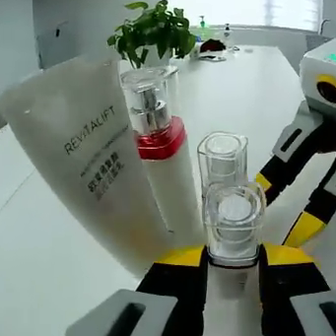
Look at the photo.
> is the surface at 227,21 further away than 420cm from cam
No.
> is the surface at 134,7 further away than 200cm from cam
No.
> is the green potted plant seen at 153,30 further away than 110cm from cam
No.
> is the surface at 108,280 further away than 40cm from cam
No.
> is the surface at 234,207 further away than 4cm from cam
Yes.
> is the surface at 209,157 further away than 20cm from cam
No.
